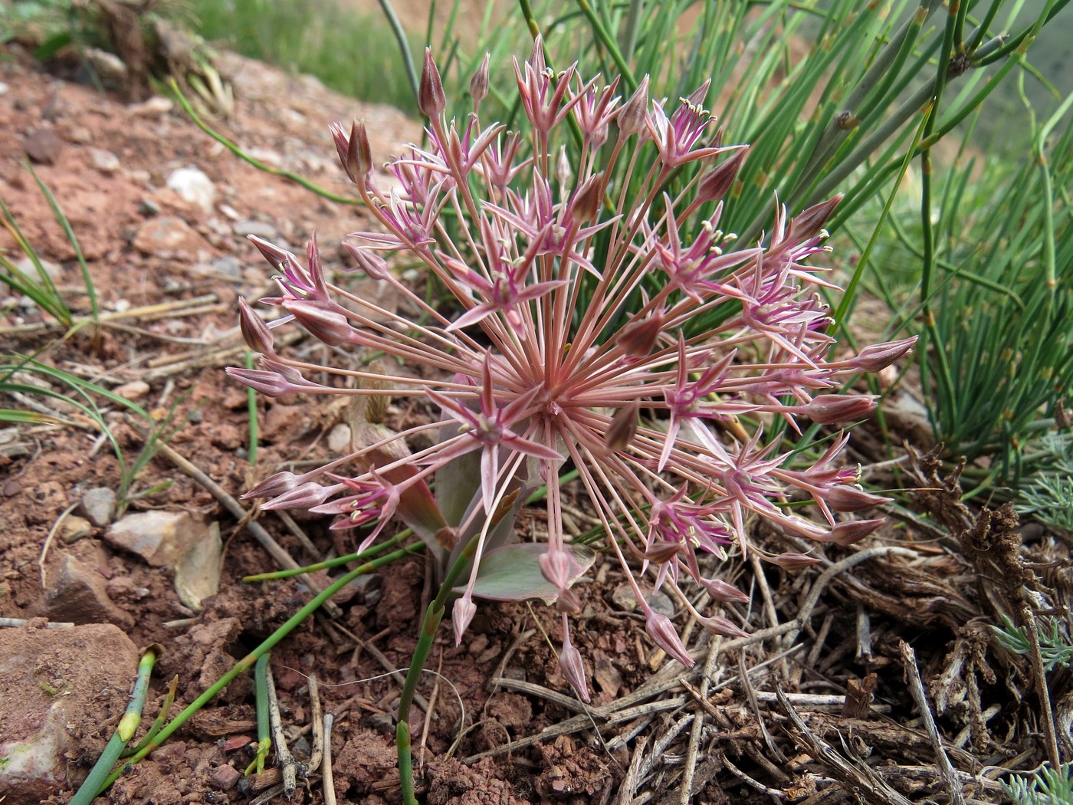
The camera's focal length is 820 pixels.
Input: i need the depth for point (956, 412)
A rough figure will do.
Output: 20 cm
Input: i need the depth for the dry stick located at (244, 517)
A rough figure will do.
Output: 16 cm
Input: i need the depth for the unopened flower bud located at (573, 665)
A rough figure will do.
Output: 12 cm
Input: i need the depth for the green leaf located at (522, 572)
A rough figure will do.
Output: 13 cm
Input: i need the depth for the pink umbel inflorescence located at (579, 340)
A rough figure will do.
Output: 14 cm
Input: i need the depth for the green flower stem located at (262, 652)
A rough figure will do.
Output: 14 cm
